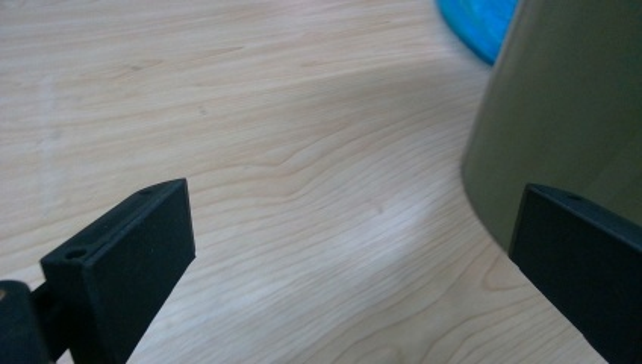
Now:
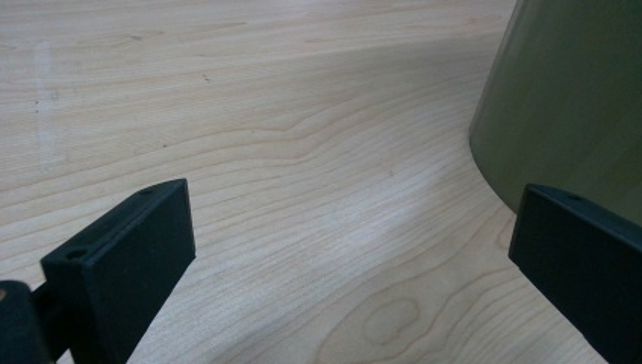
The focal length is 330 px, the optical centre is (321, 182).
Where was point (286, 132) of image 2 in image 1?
[279, 167]
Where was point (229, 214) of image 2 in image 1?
[220, 258]
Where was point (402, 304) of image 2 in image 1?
[385, 351]
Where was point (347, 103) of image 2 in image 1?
[340, 133]
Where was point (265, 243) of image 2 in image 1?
[254, 288]
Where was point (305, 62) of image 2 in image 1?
[299, 89]
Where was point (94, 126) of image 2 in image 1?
[93, 166]
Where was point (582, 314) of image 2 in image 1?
on the gripper
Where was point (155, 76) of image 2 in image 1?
[152, 109]
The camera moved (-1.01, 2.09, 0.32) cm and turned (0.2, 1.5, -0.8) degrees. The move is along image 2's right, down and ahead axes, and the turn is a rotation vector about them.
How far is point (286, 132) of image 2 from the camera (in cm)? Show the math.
In image 1: (279, 167)
Lens distortion: small
With the camera's turn undone = (279, 167) rotated by (-0.2, -1.5, 0.8) degrees = (270, 167)
Shift in y = 167 - 132 = 35 px
Pixels from centre = 167 - 182 = -15 px
Depth = (focal length × move down - pixels from centre × move ahead) / shift = (330 × 2.09 - (-15) × 0.32) / 35 = (689.7 - (-4.8)) / 35 = 694.5 / 35 = 19.8 cm
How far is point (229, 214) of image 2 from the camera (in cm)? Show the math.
In image 1: (220, 258)
Lens distortion: small
With the camera's turn undone = (220, 258) rotated by (-0.2, -1.5, 0.8) degrees = (209, 258)
Shift in y = 258 - 214 = 44 px
Pixels from centre = 258 - 182 = 76 px
Depth = (focal length × move down - pixels from centre × move ahead) / shift = (330 × 2.09 - 76 × 0.32) / 44 = (689.7 - 24.32) / 44 = 665.38 / 44 = 15.1 cm
